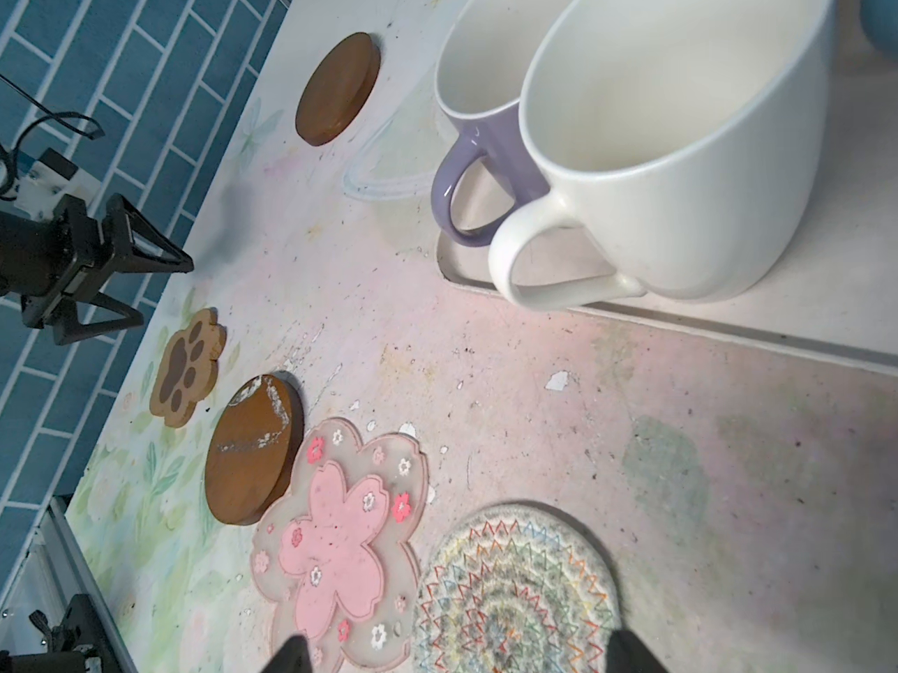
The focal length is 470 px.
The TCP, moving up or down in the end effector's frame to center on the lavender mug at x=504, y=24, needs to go 13.2 centimeters up.
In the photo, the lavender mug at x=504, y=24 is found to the right of the gripper.
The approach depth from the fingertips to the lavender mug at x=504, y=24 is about 21.6 centimeters.
